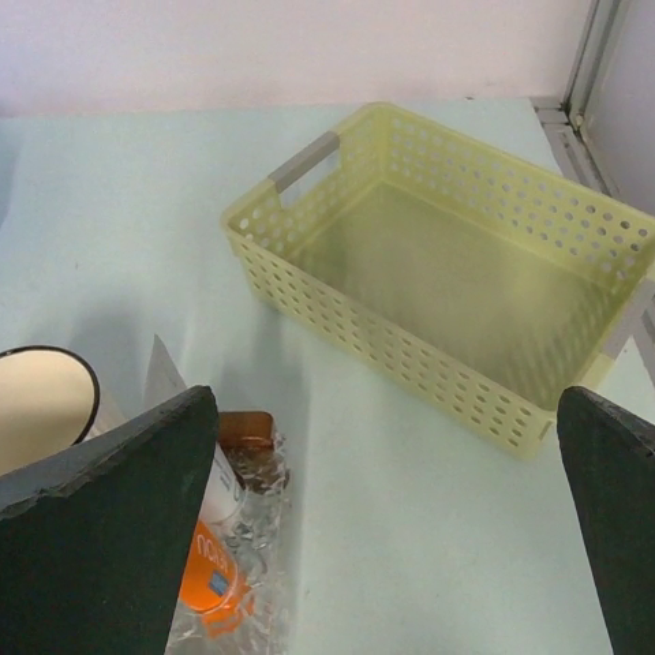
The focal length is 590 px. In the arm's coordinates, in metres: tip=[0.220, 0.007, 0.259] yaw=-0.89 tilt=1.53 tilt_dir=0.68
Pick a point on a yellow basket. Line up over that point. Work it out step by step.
Yellow basket: pixel (460, 265)
Going straight down, the gripper lands at: (390, 609)
Gap right in the image: about 0.061 m
Gap up in the image: about 0.280 m
Image right, in the arm's axes = (cos(yaw), sin(yaw)) = (cos(-0.89), sin(-0.89)) = (0.629, -0.777)
Image up, in the arm's axes = (-sin(yaw), cos(yaw)) = (0.777, 0.629)
Move = gap right * image right + gap up * image up = 0.061 * (0.629, -0.777) + 0.280 * (0.777, 0.629) = (0.256, 0.129) m
Target = tip + move = (0.220, 0.007) + (0.256, 0.129) = (0.476, 0.136) m
Length of the move = sqrt(0.256^2 + 0.129^2) = 0.287 m
Lined up already (within 0.02 m)? 0.287 >= 0.02, so no
